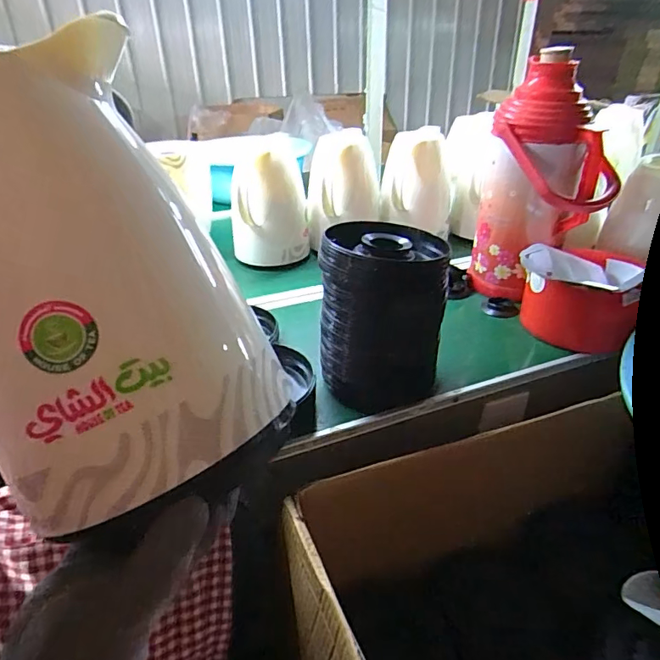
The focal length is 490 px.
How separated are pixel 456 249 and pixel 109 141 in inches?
37.35

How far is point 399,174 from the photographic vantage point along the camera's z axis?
103.3cm

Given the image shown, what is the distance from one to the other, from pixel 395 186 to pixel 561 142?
1.215ft

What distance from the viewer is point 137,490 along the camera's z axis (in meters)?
0.224

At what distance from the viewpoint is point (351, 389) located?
2.088 ft

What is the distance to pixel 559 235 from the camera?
2.674ft

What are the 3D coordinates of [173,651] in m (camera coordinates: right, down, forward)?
(-0.125, 0.257, 0.390)

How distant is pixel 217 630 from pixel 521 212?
28.79 inches

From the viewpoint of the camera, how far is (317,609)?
1.573 ft

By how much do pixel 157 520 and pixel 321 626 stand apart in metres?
0.329

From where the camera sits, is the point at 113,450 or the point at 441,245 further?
the point at 441,245

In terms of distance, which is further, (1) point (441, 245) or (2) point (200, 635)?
(1) point (441, 245)

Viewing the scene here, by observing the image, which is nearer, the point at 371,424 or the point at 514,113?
the point at 371,424

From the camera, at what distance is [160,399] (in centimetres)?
22.6

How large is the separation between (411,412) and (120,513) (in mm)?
463

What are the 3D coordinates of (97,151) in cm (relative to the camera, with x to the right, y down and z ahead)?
(-12.3, -9.5, 26.0)

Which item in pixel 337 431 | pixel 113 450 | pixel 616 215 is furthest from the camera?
pixel 616 215

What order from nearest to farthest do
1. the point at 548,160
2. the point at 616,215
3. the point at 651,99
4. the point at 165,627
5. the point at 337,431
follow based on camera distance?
the point at 165,627 < the point at 337,431 < the point at 548,160 < the point at 616,215 < the point at 651,99

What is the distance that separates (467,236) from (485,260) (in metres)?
0.299

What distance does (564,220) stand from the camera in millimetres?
792

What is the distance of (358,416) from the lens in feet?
2.038

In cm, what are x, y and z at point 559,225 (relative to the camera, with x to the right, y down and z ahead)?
(37.6, -17.2, 80.2)

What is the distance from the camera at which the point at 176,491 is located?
0.226 m
